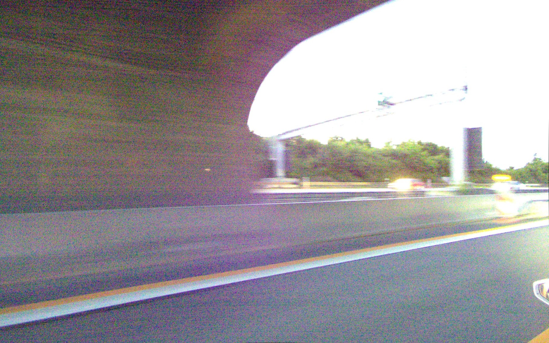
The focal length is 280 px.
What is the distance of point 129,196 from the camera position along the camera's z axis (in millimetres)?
6693

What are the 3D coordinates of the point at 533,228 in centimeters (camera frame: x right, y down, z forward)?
(800, 164, 878)

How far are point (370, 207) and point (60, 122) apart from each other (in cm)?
740

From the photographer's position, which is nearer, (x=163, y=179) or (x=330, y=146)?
(x=163, y=179)

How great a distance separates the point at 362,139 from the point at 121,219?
71510 millimetres

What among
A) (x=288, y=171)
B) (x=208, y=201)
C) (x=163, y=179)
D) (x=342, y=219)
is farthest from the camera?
(x=288, y=171)

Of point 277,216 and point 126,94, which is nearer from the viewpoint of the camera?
point 277,216

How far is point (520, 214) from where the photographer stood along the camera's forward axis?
10.9 metres

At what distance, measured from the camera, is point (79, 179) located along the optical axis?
246 inches

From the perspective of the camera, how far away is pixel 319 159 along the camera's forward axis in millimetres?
41266

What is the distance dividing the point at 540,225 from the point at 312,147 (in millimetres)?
36513

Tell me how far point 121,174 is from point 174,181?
120 centimetres

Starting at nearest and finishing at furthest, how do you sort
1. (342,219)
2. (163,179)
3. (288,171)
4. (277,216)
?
1. (277,216)
2. (342,219)
3. (163,179)
4. (288,171)

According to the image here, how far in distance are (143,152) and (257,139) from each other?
10.4 feet

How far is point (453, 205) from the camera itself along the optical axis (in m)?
9.03

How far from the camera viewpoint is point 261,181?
846 cm

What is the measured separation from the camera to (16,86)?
5.74 m

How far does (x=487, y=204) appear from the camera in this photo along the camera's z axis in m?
10.2

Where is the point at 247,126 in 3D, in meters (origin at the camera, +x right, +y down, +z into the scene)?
(-0.86, -1.34, 8.38)

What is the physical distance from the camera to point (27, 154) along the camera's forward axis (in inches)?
231

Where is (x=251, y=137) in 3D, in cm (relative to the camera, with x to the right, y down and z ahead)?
(-74, -104, 839)

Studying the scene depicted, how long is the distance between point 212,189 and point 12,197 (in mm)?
4121

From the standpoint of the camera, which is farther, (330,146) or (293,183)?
(330,146)
